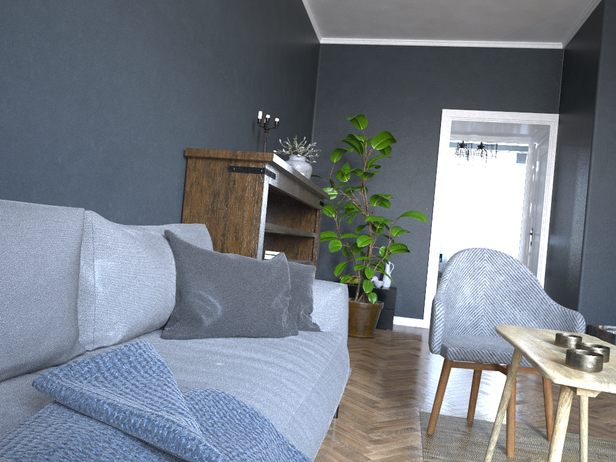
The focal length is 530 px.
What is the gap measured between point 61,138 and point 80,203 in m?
0.24

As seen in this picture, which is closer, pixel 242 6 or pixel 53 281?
pixel 53 281

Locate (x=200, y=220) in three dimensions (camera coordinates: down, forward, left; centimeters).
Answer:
(-9, 264, 54)

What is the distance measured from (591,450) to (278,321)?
1470 millimetres

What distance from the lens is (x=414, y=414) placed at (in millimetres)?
2514

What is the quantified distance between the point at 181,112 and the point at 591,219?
10.9ft

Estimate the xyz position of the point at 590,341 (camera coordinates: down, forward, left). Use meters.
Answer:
(0.30, 1.54, -0.82)

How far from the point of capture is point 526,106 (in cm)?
543

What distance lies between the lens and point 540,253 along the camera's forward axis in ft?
17.6

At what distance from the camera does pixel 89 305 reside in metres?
1.45

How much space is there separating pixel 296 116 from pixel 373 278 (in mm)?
1769

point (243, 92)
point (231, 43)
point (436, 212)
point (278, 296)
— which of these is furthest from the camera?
point (436, 212)

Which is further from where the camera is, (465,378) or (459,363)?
(465,378)

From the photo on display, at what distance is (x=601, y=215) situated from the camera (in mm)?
4220

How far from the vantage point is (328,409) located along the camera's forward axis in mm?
1443

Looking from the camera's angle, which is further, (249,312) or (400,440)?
(400,440)

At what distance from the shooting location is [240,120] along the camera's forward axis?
346 cm

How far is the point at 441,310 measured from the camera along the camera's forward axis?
2.16 meters

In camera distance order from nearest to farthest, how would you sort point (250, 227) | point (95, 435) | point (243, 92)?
point (95, 435), point (250, 227), point (243, 92)

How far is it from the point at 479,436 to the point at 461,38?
14.4ft

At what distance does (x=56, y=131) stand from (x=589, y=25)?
4575 millimetres

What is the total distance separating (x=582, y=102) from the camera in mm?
4595

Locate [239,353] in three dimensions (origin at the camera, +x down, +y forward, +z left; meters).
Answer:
(0.34, 1.57, 0.20)
